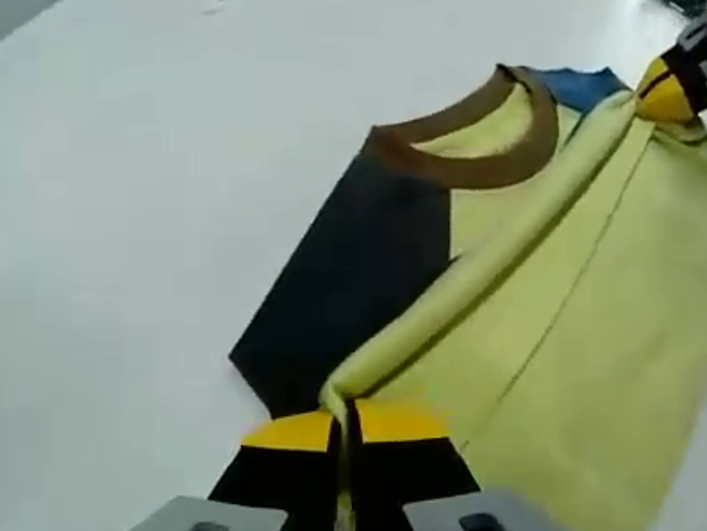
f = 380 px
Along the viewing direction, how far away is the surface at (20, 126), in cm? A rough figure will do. 24 centimetres
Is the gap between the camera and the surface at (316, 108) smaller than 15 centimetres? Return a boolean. false
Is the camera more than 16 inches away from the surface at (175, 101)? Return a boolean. false
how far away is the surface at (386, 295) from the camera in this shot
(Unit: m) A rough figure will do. 0.14 metres
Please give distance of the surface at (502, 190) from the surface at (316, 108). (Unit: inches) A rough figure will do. 5 inches
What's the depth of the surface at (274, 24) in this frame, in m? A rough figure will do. 0.28 metres
